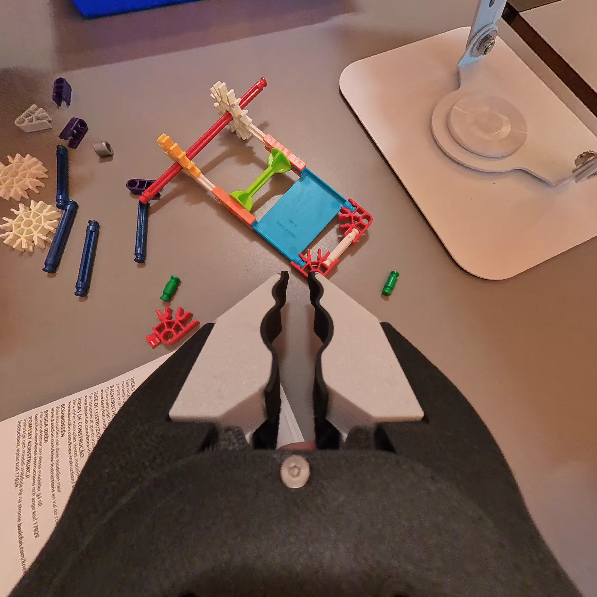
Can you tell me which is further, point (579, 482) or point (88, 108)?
point (88, 108)

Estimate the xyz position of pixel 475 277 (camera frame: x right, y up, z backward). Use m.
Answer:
(0.124, 0.015, -0.176)

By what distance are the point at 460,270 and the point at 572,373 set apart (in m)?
0.092

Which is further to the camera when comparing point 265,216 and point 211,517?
point 265,216

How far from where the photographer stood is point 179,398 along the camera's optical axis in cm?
6.7

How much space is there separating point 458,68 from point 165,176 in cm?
26.6

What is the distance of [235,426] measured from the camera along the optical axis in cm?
6.4

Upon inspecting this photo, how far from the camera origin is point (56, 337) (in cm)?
16.0

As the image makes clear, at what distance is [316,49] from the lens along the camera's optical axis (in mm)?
235

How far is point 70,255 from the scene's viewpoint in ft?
0.576

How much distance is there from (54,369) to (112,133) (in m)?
0.185

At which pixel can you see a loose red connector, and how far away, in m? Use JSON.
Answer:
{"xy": [171, 326], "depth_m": 0.162}

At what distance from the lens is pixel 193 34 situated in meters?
0.237

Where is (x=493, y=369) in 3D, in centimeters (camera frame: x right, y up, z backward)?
(12.4, -4.5, -15.9)

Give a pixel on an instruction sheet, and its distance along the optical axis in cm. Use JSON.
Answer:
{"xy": [48, 452], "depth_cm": 13.1}

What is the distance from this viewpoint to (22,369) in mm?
155

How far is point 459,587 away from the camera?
0.037m

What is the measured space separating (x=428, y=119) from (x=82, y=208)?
0.927 ft

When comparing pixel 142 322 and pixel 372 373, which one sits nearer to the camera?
pixel 372 373
